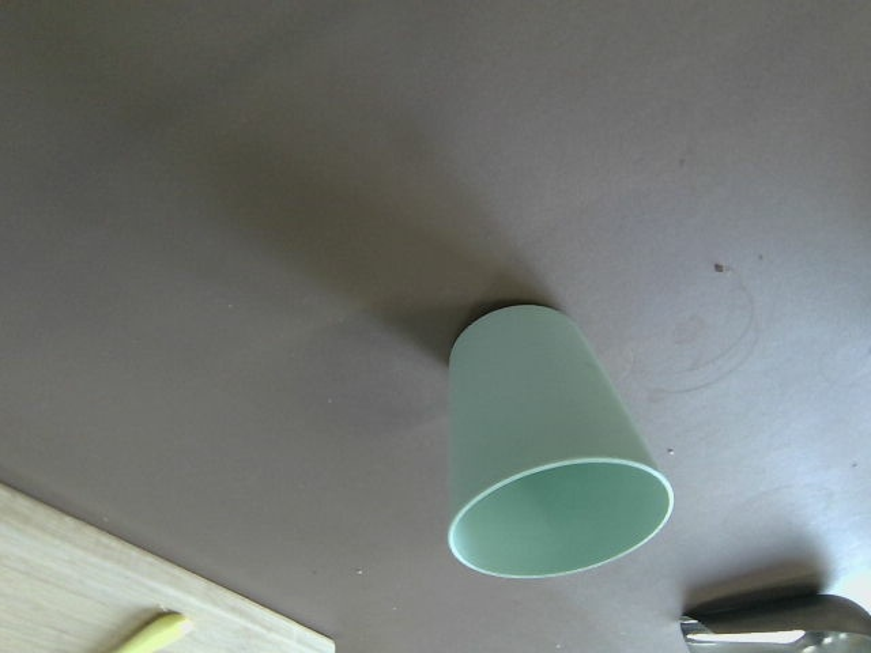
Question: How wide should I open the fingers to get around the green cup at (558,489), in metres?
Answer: 0.064 metres

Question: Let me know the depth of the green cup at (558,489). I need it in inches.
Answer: 10.1 inches

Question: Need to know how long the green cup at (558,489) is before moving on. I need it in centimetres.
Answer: 9.9 centimetres

